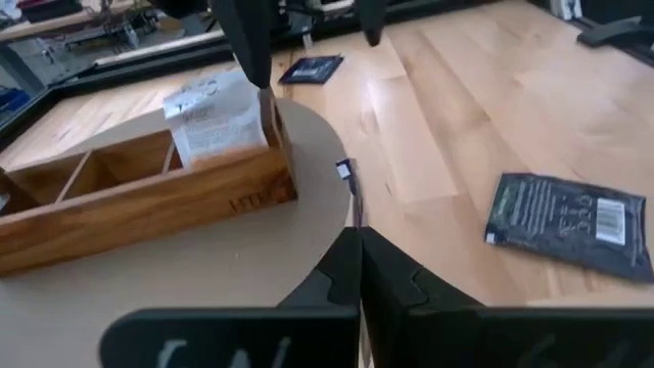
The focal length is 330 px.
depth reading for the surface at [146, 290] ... 21.6 cm
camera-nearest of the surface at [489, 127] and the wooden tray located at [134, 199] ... The wooden tray located at [134, 199]
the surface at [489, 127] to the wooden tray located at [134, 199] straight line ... 27.5 cm
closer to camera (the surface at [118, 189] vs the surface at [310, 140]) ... The surface at [118, 189]
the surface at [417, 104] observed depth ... 31.5 cm
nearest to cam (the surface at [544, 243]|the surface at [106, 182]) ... The surface at [544, 243]
